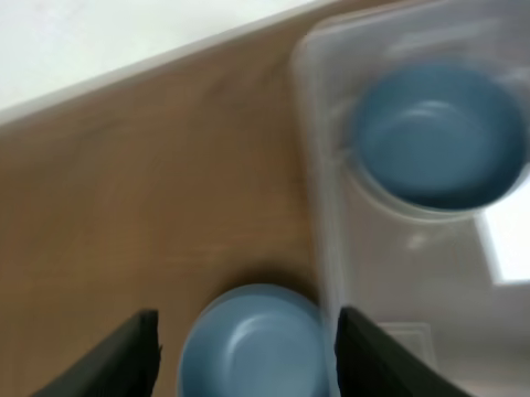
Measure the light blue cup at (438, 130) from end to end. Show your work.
Actual span ≈ 15.0 cm
Edges: (438, 62), (438, 214)
Apparent span = 214 − 62 = 152 px
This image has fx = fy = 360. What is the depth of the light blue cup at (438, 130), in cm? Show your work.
Depth = focal length × actual span / apparent span = 360 × 15.0 / 152 = 35.5 cm
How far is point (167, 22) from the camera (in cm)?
53.9
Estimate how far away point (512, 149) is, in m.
0.328
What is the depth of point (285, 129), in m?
0.491
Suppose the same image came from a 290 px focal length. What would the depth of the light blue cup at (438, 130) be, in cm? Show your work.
Depth = focal length × actual span / apparent span = 290 × 15.0 / 152 = 28.6 cm
